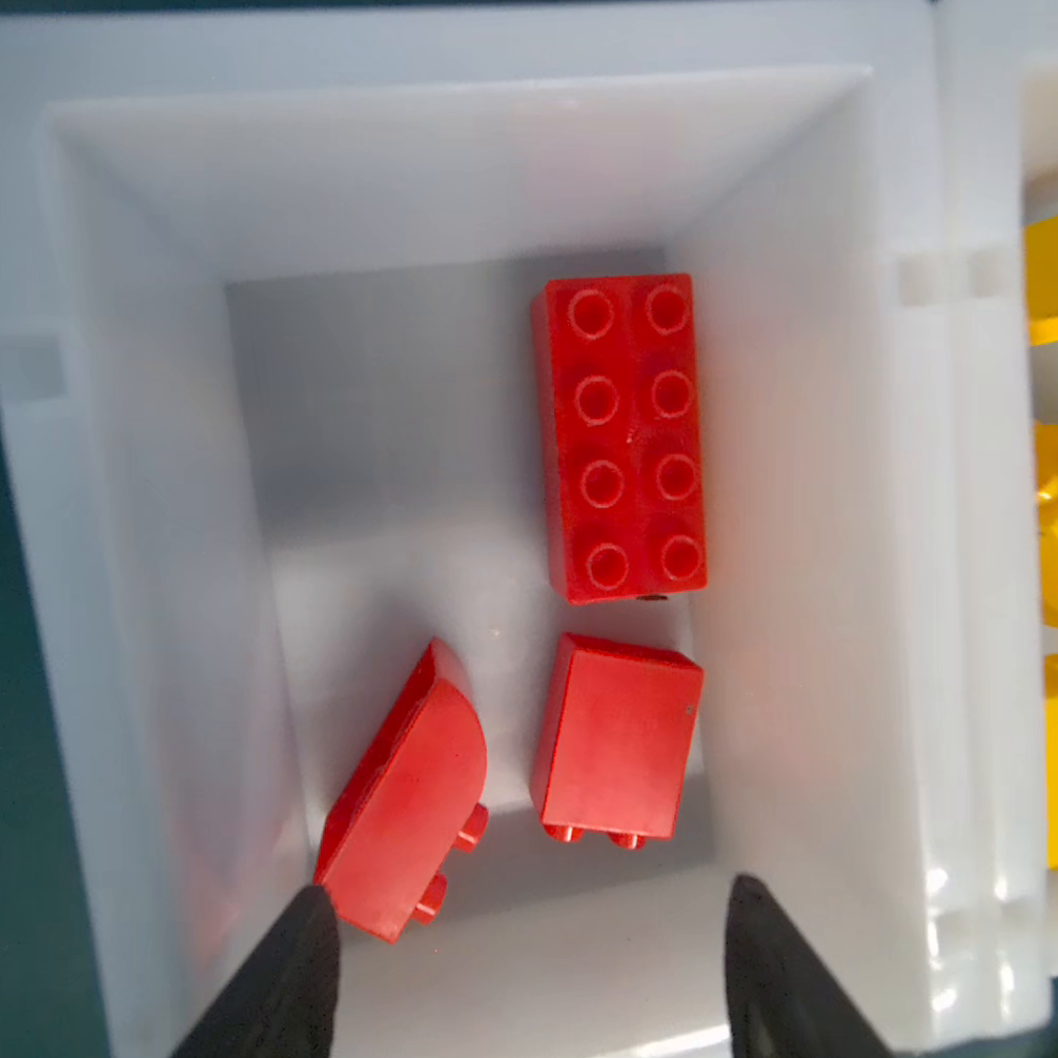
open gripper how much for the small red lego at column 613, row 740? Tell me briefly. Best guess: 3.4 cm.
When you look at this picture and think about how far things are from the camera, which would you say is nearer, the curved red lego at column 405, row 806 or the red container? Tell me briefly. The red container.
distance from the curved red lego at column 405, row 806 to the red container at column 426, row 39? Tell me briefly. The distance is about 12.5 cm.
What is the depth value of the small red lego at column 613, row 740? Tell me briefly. Close to 16.1 cm.
